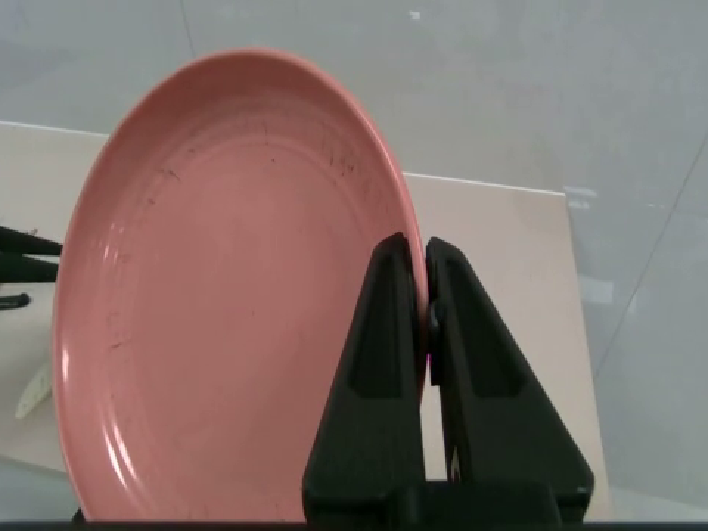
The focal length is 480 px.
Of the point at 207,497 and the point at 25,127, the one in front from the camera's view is the point at 207,497.
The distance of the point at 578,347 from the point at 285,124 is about 43.6 centimeters.
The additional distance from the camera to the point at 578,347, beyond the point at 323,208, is 33.6 centimeters.
